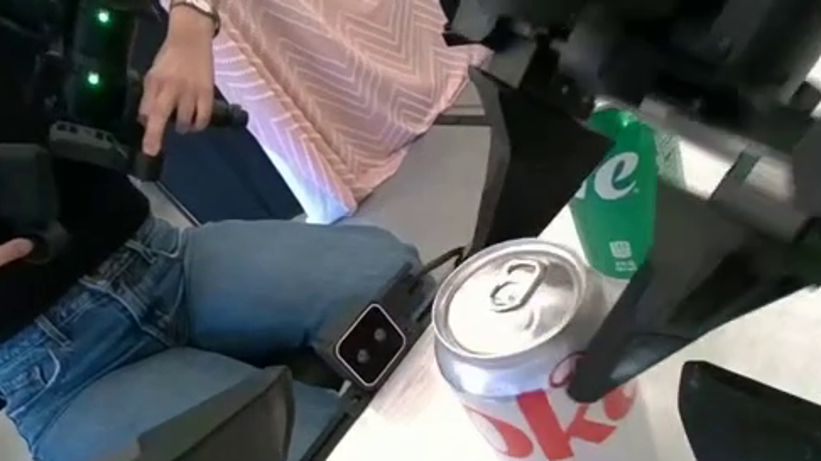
Question: How much lateral travel brings the tool tip in line with the can (centimeters)? Digits only. Use signs: + is right.
Answer: +2.0

Question: How far must the jaws travel forward to reach the level of the can (centimeters)? Digits only.
Answer: 5.3

